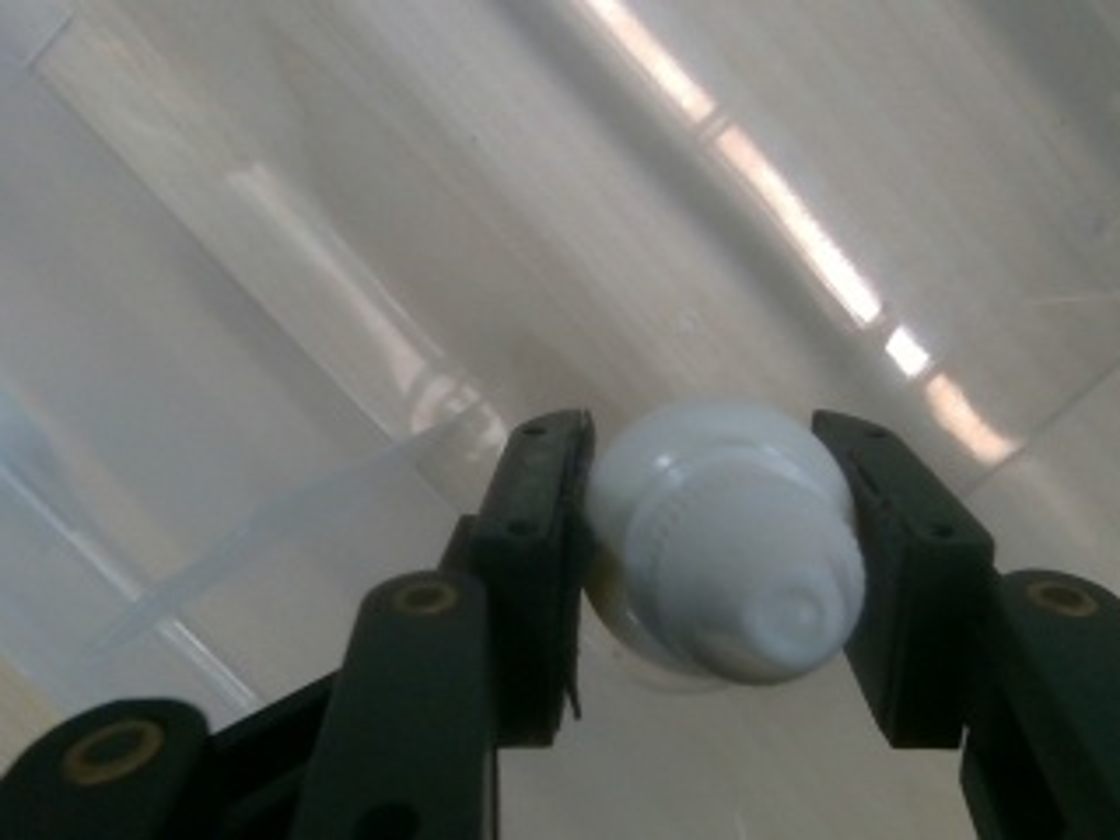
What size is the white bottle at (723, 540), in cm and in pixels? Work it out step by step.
Real span ≈ 2.7 cm
Endpoints: (600, 540), (855, 540)
Span in pixels = 855 - 600 = 255 px
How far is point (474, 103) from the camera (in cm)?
16.5
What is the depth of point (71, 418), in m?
0.178
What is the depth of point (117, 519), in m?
0.182
